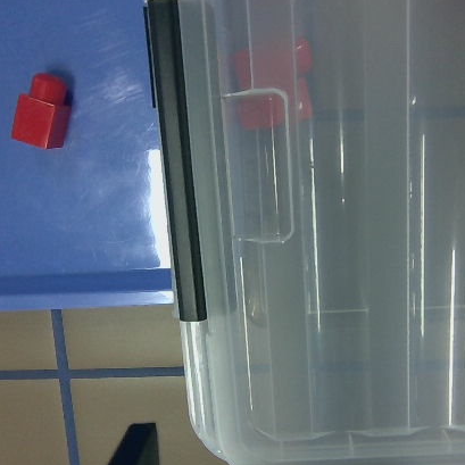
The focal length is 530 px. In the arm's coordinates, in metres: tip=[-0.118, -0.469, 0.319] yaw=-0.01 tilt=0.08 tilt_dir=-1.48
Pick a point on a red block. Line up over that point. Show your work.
Red block: pixel (42, 113)
Spot straight below the gripper: (288, 241)
Gap right in the image ≈ -0.189 m
Gap up in the image ≈ 0.113 m
Image right, in the arm's axes = (cos(yaw), sin(yaw)) = (cos(-0.01), sin(-0.01)) = (1.000, -0.010)
Image up, in the arm's axes = (-sin(yaw), cos(yaw)) = (0.010, 1.000)
Move = gap right * image right + gap up * image up = -0.189 * (1.000, -0.010) + 0.113 * (0.010, 1.000) = (-0.188, 0.115) m
Goal = tip + move = (-0.118, -0.469) + (-0.188, 0.115) = (-0.306, -0.354) m
Distance to move = sqrt((-0.188)^2 + 0.115^2) = 0.220 m
Lined up already (within 0.02 m)? 0.220 >= 0.02, so no
